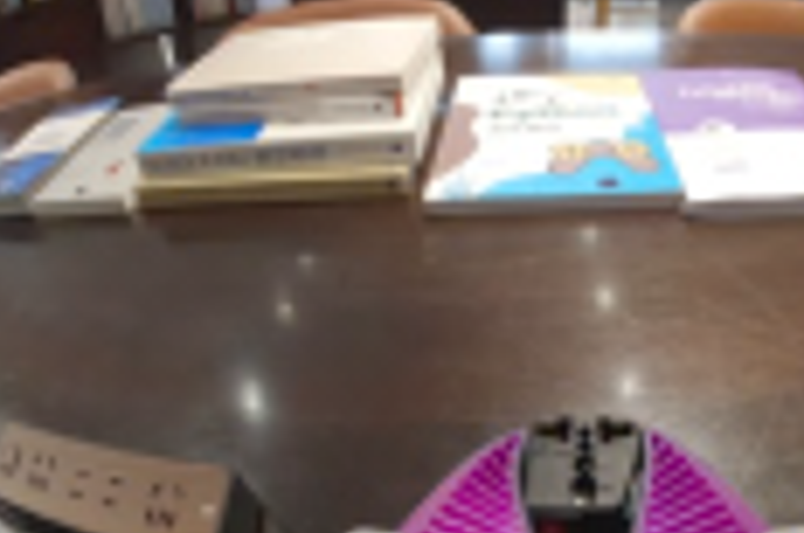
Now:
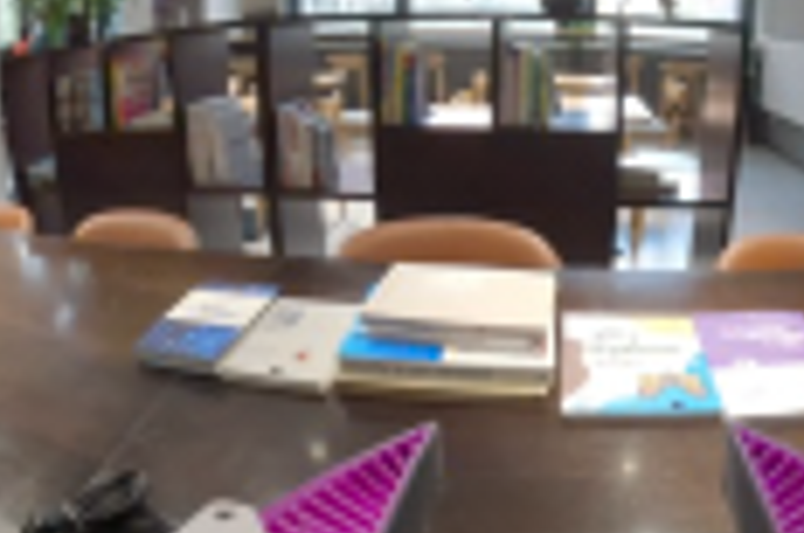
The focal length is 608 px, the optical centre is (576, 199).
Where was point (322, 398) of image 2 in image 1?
[129, 217]
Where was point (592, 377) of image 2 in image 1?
[482, 148]
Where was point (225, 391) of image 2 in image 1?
[42, 232]
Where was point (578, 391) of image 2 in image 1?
[458, 168]
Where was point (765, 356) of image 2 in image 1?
[746, 120]
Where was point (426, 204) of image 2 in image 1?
hidden
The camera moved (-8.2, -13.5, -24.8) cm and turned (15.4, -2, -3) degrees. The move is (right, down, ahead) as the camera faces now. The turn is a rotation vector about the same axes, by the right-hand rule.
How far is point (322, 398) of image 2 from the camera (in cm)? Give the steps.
Match in image 1: (129, 217)
Lens distortion: too large to triangulate
Depth by eye ≈ 68.4 cm
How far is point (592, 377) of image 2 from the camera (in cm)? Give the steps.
Match in image 1: (482, 148)
Lens distortion: small
With the camera's turn undone = (482, 148) rotated by (-15.4, 2, 3) degrees = (501, 308)
Shift in x = 501 - 592 = -91 px
Pixels from centre = 501 - 576 = -75 px
Depth = (focal length × move right - pixels from centre × move ahead) / shift = (608 × (-8.2) - (-75) × (-24.8)) / (-91) = (-4985.6 - 1860) / (-91) = -6845.6 / (-91) = 75.2 cm
